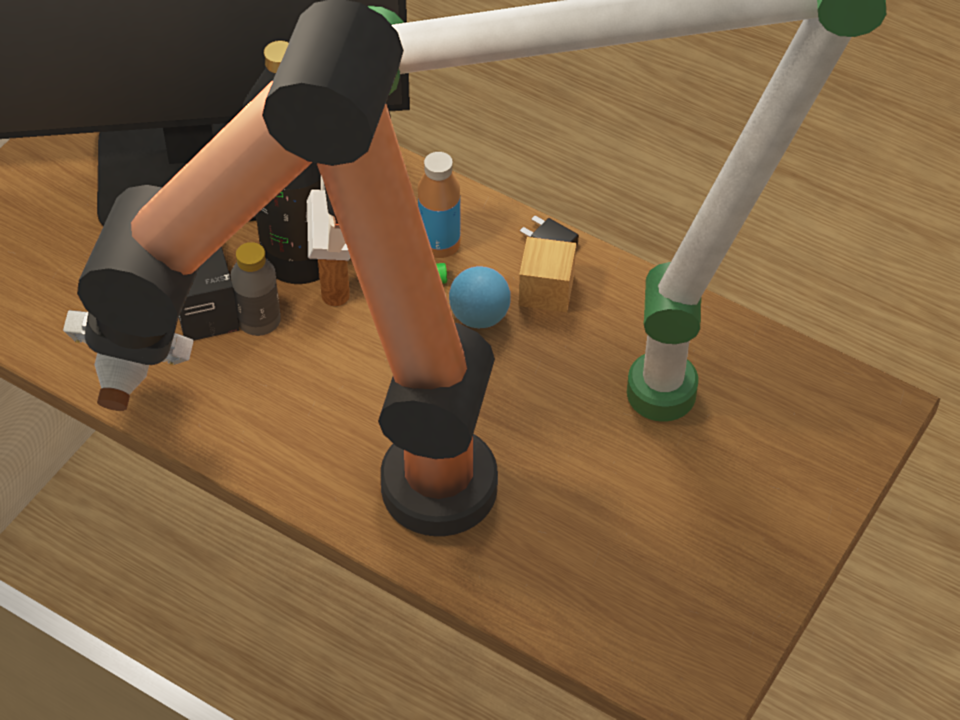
Prompt: Before I pick it up, is the bottle at [255, 291] wider than 0.27 feet?
a. No
b. Yes
Response: a

Prompt: The bottle at [255, 291] from the block at [547, 274], distance?
a. 1.0 feet
b. 2.2 feet
Response: a

Prompt: What's the minimum gripper opening that fits around the block at [547, 274] in feet?
Response: 0.2 feet

Prompt: The cylinder at [334, 281] — depth?
a. 3.7 feet
b. 13.5 feet
c. 7.1 feet
Response: c

